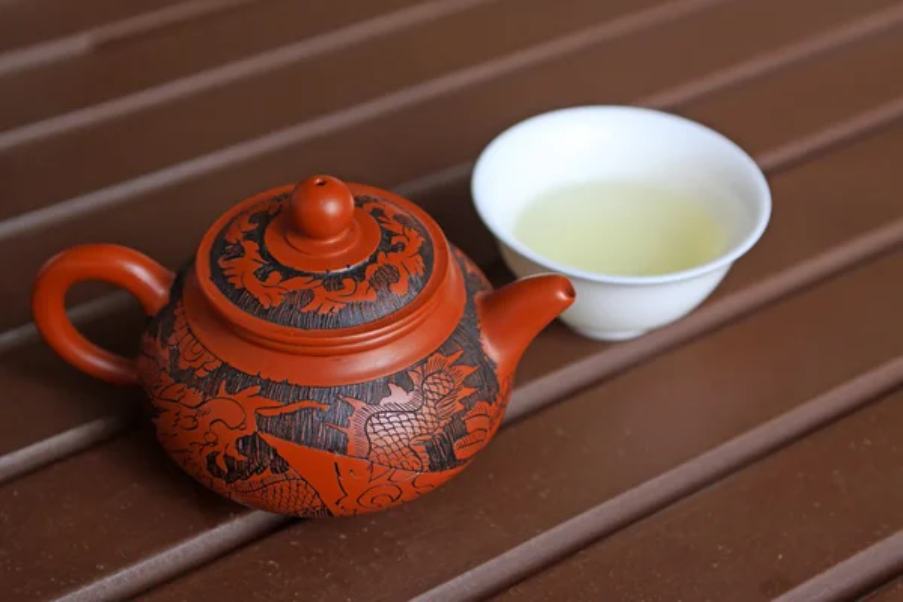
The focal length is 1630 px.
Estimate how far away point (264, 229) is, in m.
0.34
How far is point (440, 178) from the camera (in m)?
0.45
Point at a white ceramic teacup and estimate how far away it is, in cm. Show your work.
Position in the image: (622, 157)
Endpoints: (474, 172), (760, 232)
Span in the image = √((760 − 474)² + (232 − 172)²) = 292 px
True span ≈ 7.4 cm
Depth = focal length × true span / span in the image = 1630 × 7.4 / 292 = 41.3 cm
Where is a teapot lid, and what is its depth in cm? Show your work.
Position in the image: (322, 261)
Endpoints: (196, 270), (446, 255)
Span in the image = √((446 − 196)² + (270 − 255)²) = 250 px
True span ≈ 5.1 cm
Depth = focal length × true span / span in the image = 1630 × 5.1 / 250 = 33.3 cm
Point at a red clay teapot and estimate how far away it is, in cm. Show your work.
Position in the image: (316, 348)
Endpoints: (41, 330), (519, 357)
Span in the image = √((519 − 41)² + (357 − 330)²) = 479 px
True span ≈ 9.9 cm
Depth = focal length × true span / span in the image = 1630 × 9.9 / 479 = 33.7 cm
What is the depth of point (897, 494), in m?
0.37
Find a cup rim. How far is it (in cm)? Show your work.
Position in the image: (625, 279)
Endpoints: (471, 185), (769, 212)
Span in the image = √((769 − 471)² + (212 − 185)²) = 299 px
True span ≈ 7.0 cm
Depth = focal length × true span / span in the image = 1630 × 7.0 / 299 = 38.2 cm
